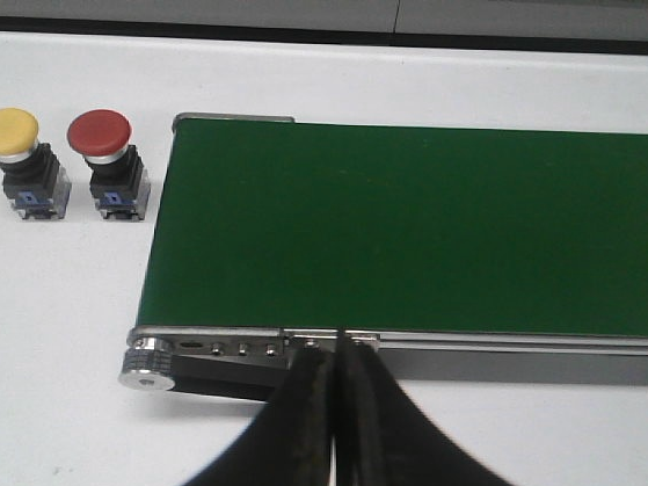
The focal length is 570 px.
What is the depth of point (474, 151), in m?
0.376
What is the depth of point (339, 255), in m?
0.329
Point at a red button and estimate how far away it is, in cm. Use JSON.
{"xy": [100, 132], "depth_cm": 36.1}
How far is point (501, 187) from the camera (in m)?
0.361
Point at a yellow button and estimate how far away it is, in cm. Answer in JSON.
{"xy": [7, 132], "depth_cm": 35.8}
